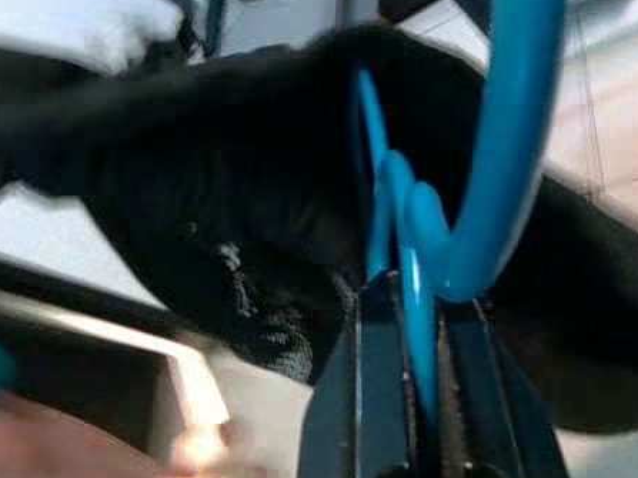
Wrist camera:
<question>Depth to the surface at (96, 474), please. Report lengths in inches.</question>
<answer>about 39.4 inches</answer>
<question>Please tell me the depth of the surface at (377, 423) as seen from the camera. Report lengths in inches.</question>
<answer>about 2.8 inches</answer>
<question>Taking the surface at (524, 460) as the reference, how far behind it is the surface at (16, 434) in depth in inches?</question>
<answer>about 34.9 inches</answer>
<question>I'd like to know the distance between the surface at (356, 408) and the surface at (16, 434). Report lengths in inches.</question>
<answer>about 40.9 inches</answer>
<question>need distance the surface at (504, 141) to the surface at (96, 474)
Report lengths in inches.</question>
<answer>about 42.9 inches</answer>
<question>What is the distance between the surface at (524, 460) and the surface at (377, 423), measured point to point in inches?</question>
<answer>about 0.7 inches</answer>
